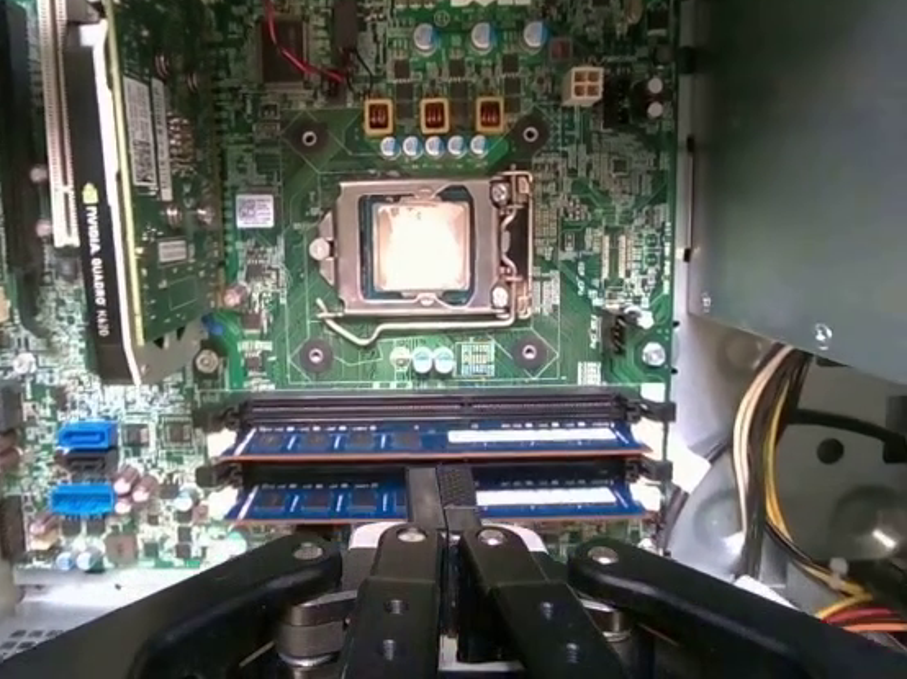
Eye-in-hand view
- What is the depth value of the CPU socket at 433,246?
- 21.8 centimetres
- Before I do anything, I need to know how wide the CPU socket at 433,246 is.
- 4.6 centimetres
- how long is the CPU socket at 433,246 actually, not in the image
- 7.5 centimetres
